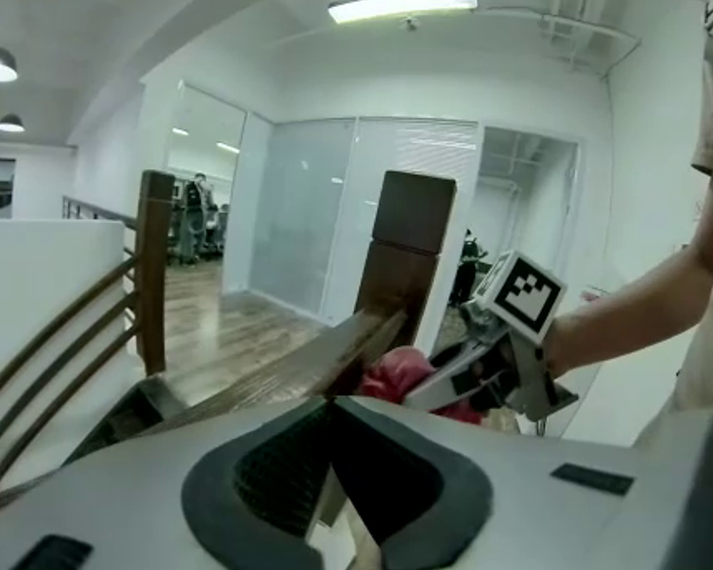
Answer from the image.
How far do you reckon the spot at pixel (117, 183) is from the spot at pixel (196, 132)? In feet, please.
3.4 feet
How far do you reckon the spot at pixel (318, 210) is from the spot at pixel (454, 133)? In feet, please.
5.5 feet
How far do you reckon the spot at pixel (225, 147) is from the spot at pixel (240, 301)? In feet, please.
6.4 feet
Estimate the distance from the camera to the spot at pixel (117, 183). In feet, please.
5.8 feet
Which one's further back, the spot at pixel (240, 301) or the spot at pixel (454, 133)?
the spot at pixel (240, 301)
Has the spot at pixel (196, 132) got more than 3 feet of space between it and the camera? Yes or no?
yes
